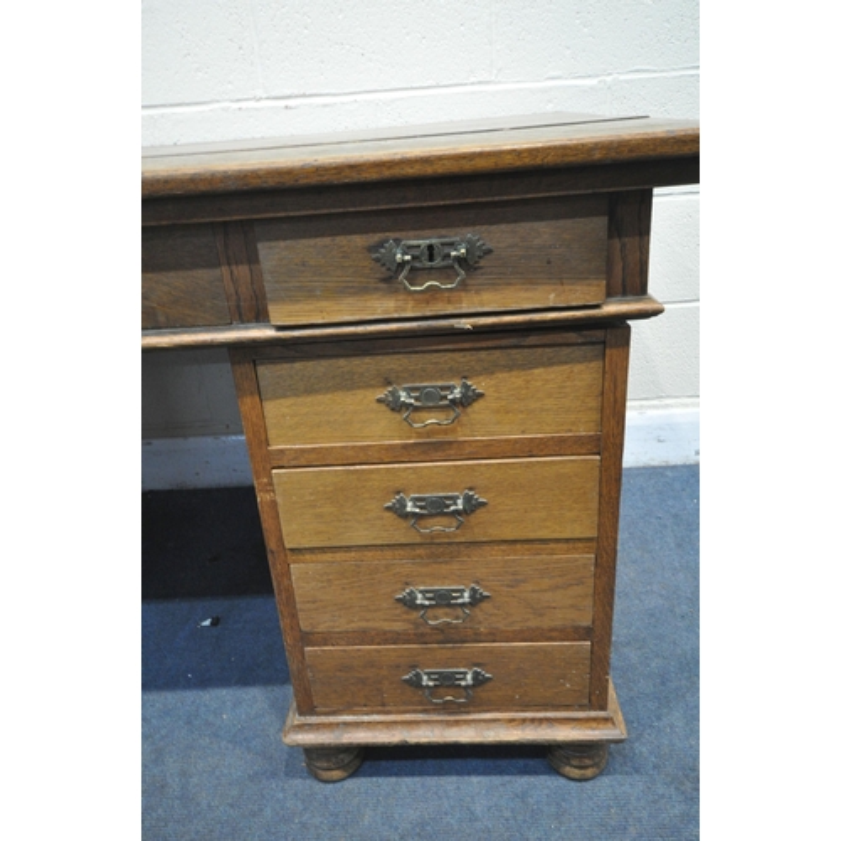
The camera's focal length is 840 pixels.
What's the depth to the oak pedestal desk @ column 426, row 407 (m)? I'd estimate 1.000 meters.
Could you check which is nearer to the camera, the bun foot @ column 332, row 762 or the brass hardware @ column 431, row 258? The nearer one is the brass hardware.
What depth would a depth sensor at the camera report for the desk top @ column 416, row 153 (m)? 0.867 meters or so.
